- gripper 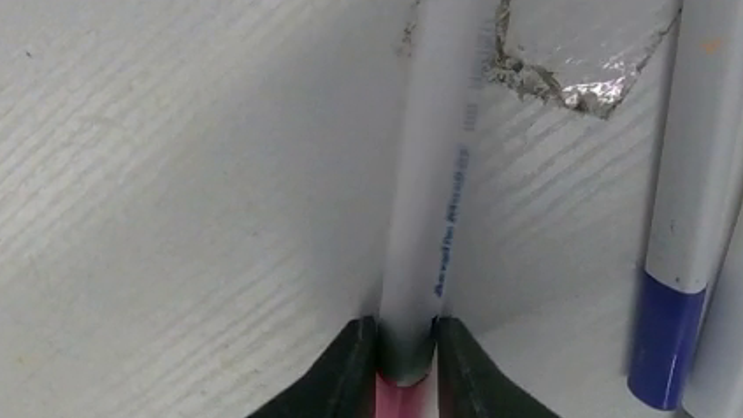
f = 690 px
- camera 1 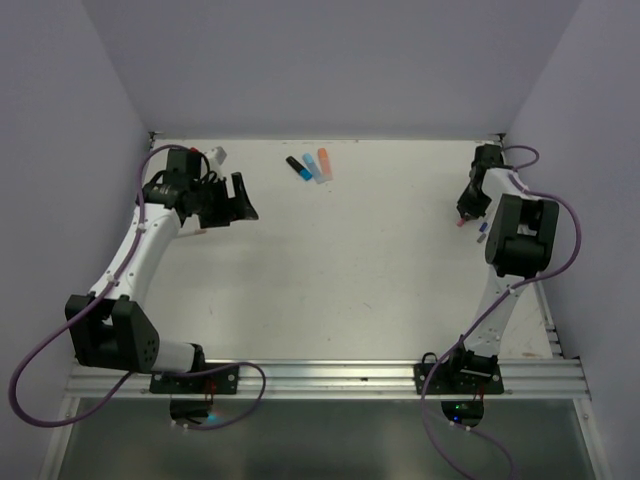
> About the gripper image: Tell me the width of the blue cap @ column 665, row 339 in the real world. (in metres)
0.012
